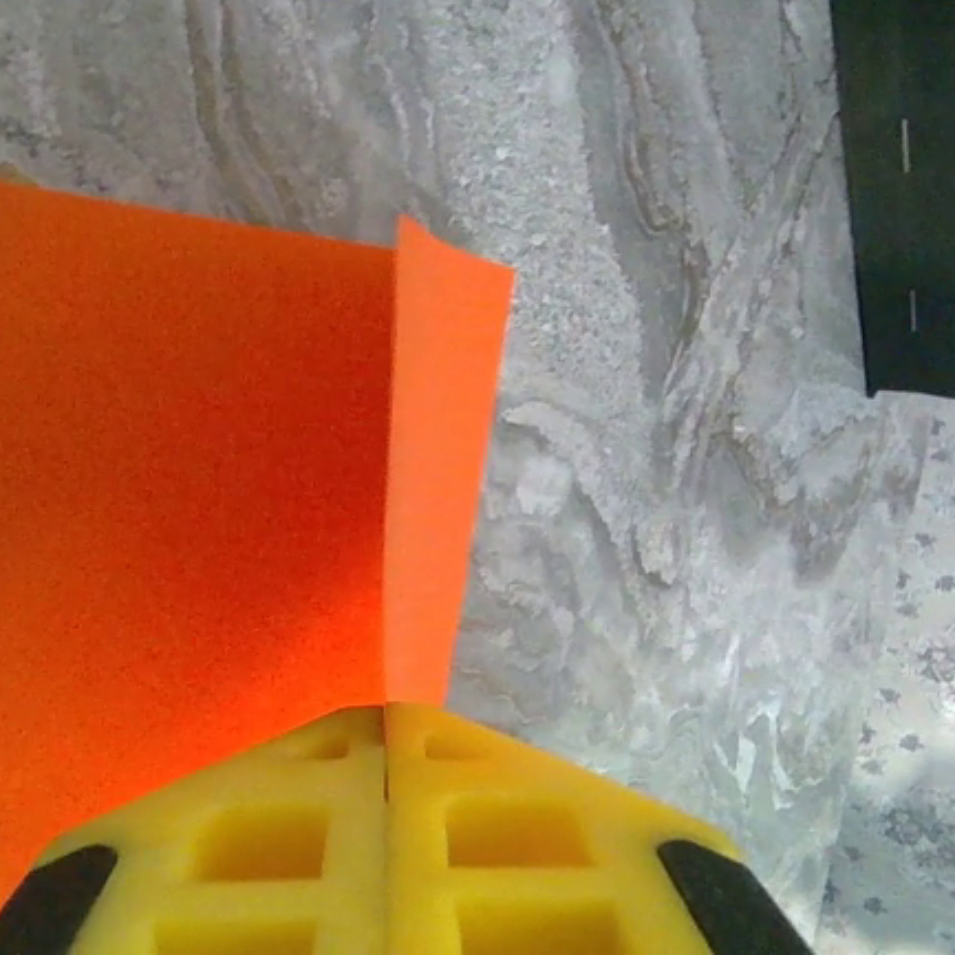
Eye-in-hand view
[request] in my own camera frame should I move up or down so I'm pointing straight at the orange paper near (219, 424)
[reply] For the fingers to point right at the orange paper, the wrist-cam view says move up.
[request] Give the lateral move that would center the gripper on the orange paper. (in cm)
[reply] Measured sideways from the fingers, the position of the orange paper is 2.3 cm to the left.
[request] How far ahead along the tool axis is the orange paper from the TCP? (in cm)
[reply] Looking down the gripper's axis, the fingertips are behind the orange paper by 4.7 cm.
